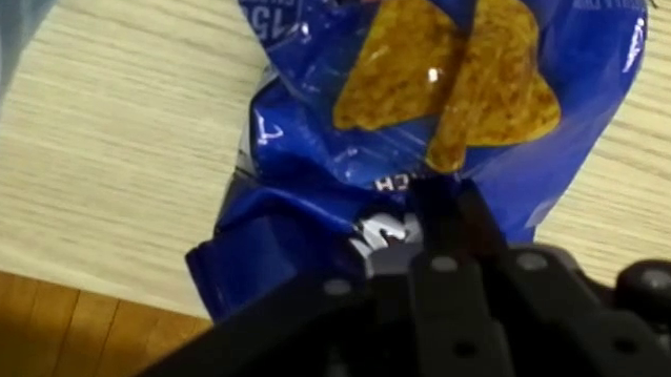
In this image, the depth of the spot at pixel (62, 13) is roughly 9.0 inches.
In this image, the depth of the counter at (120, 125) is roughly 9.7 inches.
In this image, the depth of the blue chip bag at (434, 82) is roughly 6.1 inches.
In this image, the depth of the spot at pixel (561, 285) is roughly 4.7 inches.
